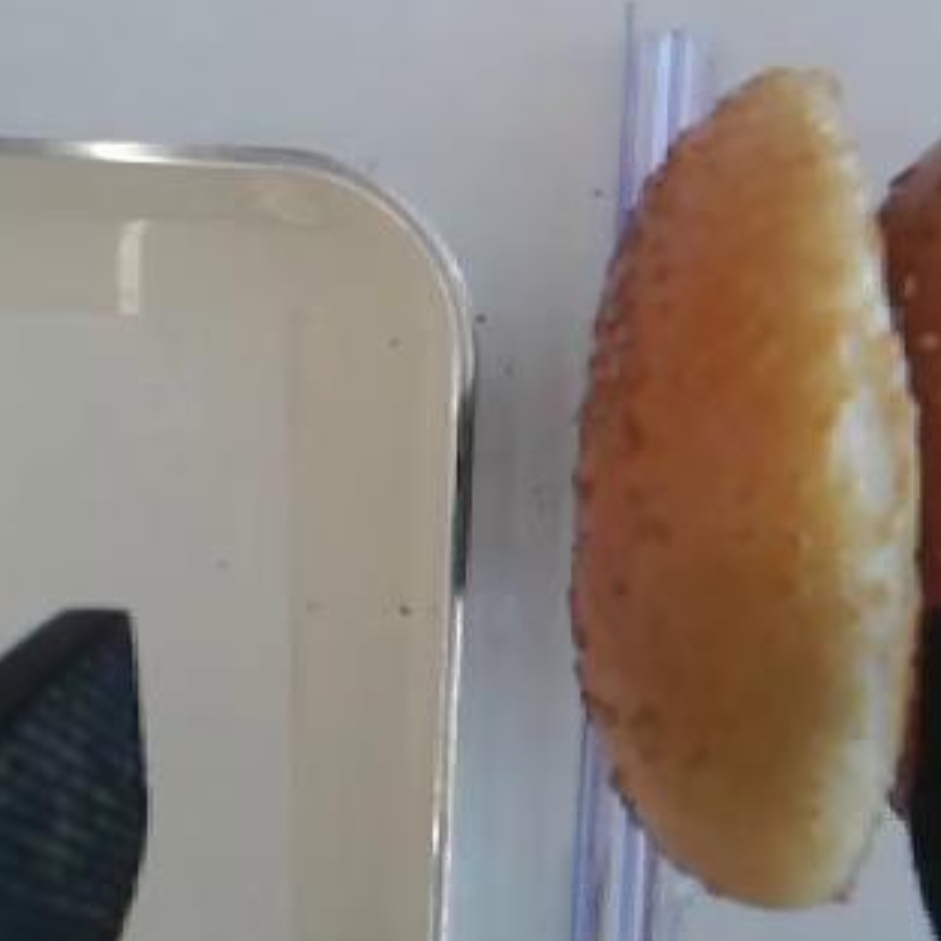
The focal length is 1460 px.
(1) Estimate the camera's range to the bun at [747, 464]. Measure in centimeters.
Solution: I'd estimate 13.0 cm.
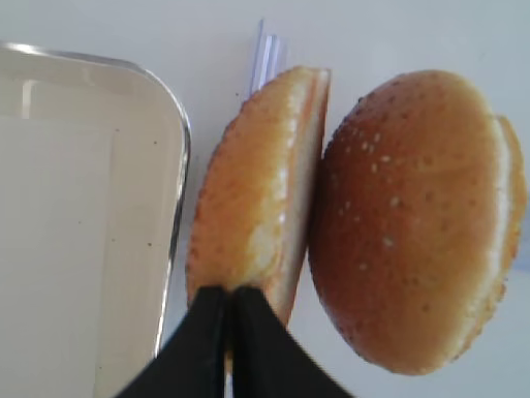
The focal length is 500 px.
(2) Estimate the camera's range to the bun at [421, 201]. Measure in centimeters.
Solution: I'd estimate 12.8 cm.
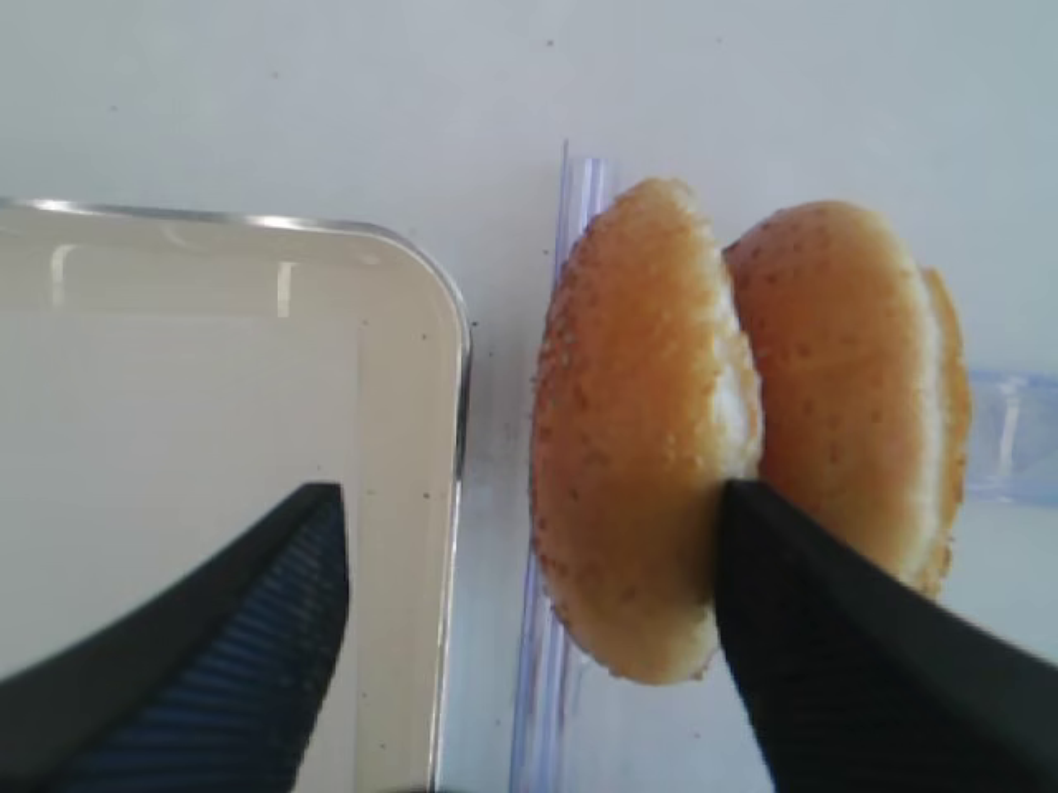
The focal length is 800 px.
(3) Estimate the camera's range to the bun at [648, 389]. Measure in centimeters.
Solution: I'd estimate 11.5 cm.
